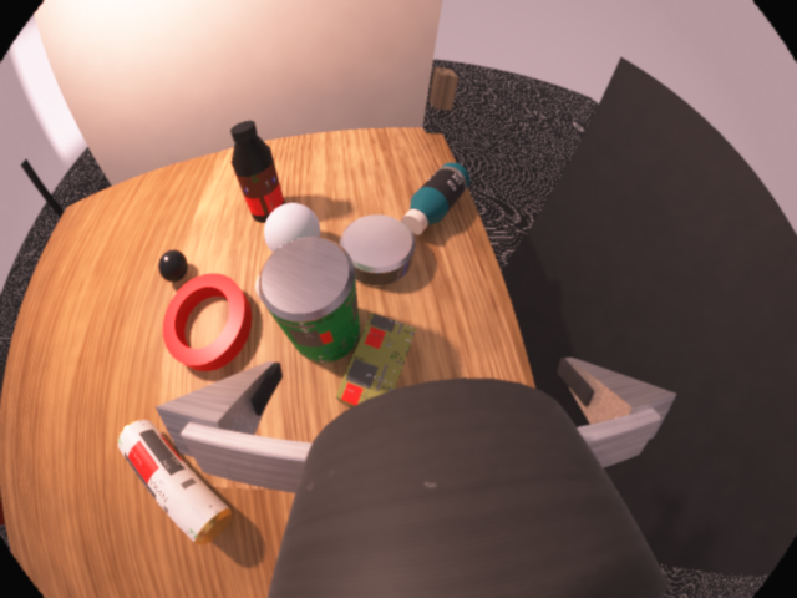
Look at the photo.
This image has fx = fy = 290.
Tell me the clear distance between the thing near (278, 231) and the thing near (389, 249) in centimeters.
2.5

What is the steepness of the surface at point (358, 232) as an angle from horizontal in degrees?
0

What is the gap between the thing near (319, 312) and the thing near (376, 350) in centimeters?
0.6

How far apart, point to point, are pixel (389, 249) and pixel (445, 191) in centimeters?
11.6

